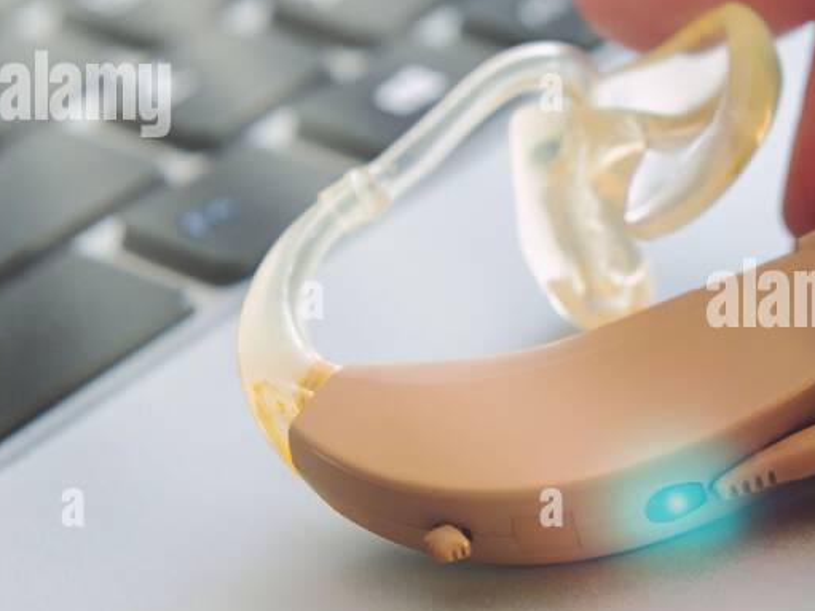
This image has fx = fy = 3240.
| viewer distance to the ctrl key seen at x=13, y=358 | 253mm |
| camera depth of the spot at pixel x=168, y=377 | 252mm |
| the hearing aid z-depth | 235mm |
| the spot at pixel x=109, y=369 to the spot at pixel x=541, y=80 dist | 41mm |
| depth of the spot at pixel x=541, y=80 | 259mm |
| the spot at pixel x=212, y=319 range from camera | 259mm |
